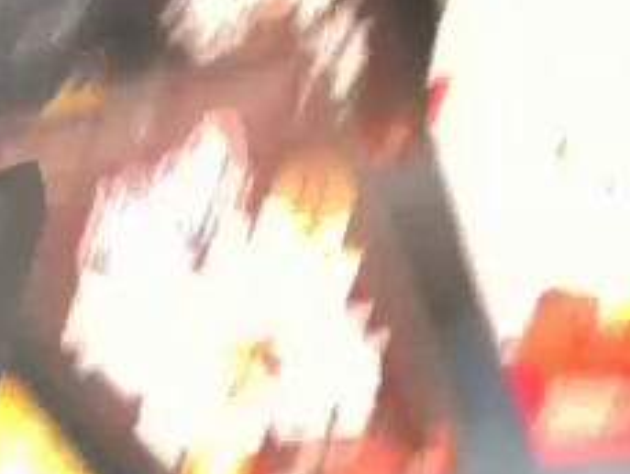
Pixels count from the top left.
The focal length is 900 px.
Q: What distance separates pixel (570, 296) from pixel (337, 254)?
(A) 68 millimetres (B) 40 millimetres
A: A
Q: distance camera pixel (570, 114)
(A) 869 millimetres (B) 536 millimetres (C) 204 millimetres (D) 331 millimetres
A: C
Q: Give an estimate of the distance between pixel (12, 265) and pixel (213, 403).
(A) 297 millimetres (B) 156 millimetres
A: B
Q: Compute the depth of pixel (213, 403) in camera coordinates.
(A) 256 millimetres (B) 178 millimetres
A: A
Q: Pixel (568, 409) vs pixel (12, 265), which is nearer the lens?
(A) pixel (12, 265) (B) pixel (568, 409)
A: A
